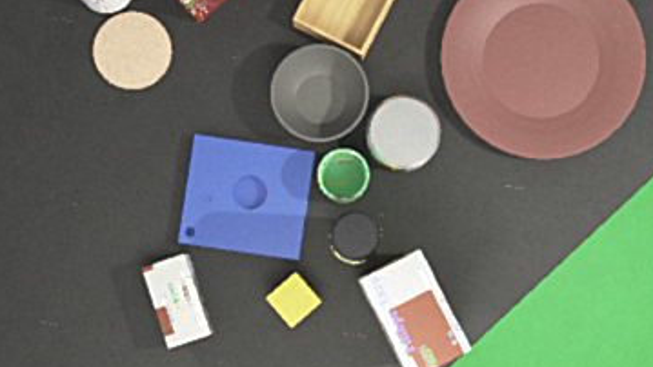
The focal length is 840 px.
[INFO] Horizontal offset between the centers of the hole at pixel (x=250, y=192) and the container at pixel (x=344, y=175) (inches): 4.3
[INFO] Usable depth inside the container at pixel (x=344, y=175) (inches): 1.7
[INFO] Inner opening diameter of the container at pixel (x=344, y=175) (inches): 2.1
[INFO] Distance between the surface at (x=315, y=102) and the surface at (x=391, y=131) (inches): 4.0
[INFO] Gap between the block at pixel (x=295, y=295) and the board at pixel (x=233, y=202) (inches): 0.6
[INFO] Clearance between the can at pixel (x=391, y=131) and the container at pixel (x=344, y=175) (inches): 0.6
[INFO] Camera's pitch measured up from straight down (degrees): 7
